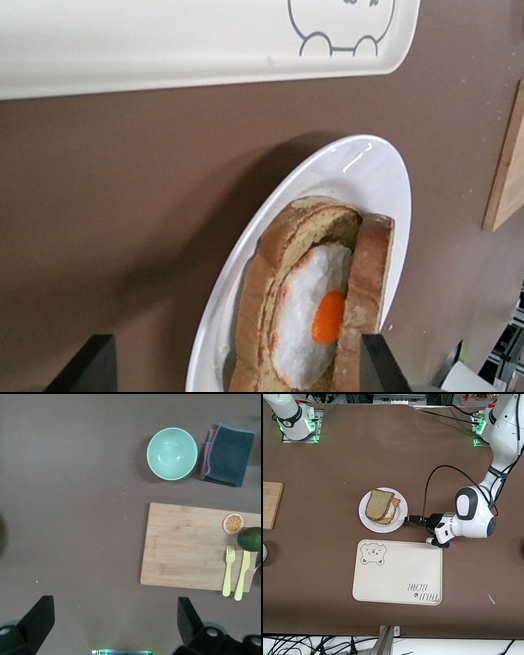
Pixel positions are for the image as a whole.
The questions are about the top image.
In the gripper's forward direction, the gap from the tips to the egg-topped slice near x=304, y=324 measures 3.7 inches.
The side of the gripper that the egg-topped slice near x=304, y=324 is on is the right.
